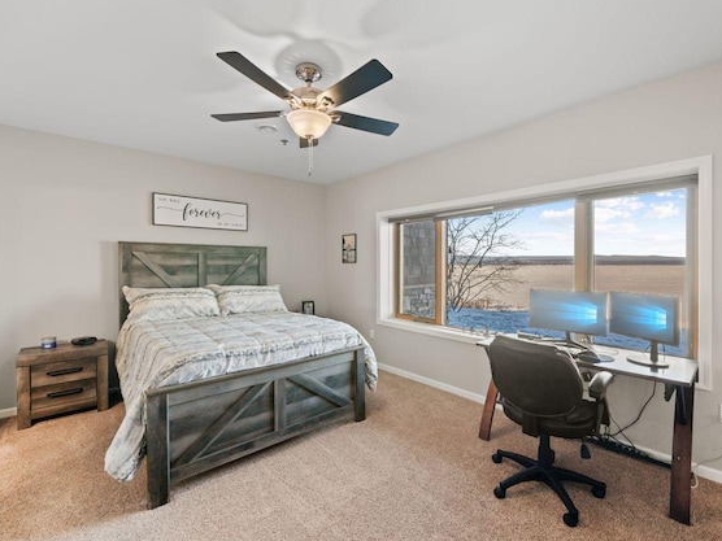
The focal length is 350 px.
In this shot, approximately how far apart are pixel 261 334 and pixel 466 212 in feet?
7.54

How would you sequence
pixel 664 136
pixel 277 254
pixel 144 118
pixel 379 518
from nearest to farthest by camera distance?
pixel 379 518, pixel 664 136, pixel 144 118, pixel 277 254

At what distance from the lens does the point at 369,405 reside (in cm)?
333

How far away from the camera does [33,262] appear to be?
3259 millimetres

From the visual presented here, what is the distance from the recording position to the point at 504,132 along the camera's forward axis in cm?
312

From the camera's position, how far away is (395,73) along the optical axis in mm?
2226

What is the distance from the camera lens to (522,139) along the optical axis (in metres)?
2.99

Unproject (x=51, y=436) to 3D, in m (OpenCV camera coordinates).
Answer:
(-2.40, 1.29, 2.74)

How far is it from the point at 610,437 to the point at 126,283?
15.1 ft

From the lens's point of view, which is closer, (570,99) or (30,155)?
(570,99)

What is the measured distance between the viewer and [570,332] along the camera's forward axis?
106 inches

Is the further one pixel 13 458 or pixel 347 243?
pixel 347 243

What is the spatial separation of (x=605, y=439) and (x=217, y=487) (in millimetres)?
2723

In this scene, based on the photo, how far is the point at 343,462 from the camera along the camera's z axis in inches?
93.5

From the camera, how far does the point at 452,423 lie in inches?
115

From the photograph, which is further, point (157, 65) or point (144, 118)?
point (144, 118)

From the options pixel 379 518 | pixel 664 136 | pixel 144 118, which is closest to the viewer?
pixel 379 518

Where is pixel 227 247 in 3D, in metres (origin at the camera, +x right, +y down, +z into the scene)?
(-1.68, -0.30, 4.39)

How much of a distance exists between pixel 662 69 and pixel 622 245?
1196mm

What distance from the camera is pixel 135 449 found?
1992mm

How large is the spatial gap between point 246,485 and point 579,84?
3418 millimetres

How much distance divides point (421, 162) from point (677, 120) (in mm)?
2183

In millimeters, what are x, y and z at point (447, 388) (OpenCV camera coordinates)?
(916, 1248, 3641)
